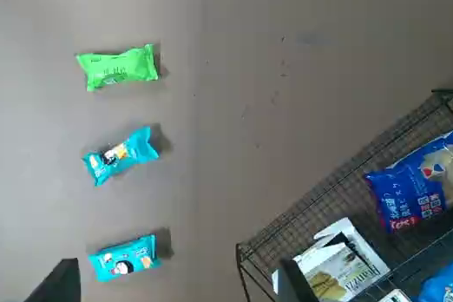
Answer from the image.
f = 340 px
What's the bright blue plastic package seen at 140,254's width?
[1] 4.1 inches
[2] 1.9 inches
[2] 1.9 inches

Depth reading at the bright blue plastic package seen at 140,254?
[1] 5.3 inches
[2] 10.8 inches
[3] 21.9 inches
[3] 21.9 inches

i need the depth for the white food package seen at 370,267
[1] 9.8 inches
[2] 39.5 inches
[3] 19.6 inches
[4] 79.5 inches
[3] 19.6 inches

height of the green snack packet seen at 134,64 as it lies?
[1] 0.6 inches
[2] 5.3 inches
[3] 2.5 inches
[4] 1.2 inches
[4] 1.2 inches

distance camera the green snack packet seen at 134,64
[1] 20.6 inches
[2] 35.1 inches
[1] 20.6 inches

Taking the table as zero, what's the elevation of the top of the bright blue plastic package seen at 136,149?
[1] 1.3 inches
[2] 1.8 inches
[2] 1.8 inches

